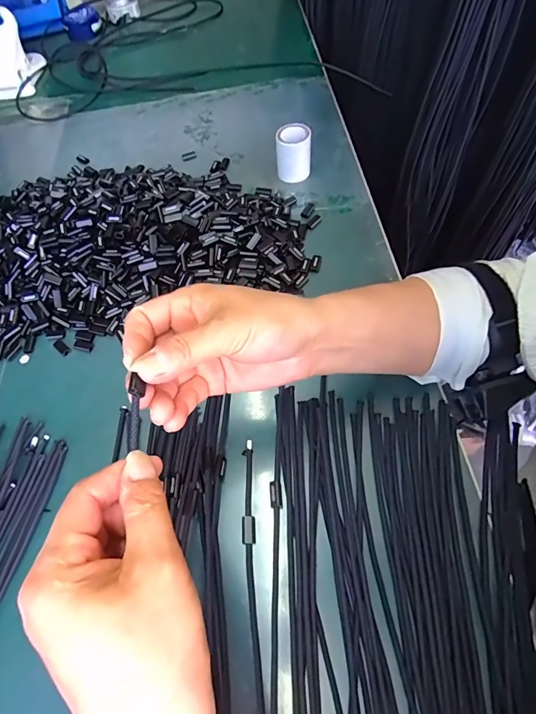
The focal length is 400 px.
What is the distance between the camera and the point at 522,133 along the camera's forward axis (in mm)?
545

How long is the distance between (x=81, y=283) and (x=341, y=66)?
1.803 ft

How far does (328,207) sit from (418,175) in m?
0.18

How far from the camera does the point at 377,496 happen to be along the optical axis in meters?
0.32

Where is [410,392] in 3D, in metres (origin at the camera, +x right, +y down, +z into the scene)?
(0.120, 0.030, 0.345)

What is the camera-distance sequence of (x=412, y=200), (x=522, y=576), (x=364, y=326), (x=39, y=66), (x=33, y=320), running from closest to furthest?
(x=364, y=326), (x=522, y=576), (x=33, y=320), (x=412, y=200), (x=39, y=66)

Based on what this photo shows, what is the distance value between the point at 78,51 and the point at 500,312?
81.7 centimetres

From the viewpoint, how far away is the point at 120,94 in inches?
24.66

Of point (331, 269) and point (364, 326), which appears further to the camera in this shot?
point (331, 269)

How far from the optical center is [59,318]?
1.322ft

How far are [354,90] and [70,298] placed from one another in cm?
54.6

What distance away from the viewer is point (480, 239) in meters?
0.65

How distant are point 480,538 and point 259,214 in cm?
36.4

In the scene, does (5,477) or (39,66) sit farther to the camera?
(39,66)

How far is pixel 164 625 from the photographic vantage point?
144 mm

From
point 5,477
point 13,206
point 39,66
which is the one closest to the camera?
point 5,477

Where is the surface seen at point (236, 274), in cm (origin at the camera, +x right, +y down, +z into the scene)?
(-3.4, -8.7, 41.1)

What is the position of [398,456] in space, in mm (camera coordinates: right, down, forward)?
(103, 80, 324)

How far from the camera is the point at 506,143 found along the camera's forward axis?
0.57 meters

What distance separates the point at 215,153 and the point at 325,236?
0.22 meters

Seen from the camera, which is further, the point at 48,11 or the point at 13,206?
the point at 48,11

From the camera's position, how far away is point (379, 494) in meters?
0.32

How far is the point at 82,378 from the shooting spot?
37.6 centimetres
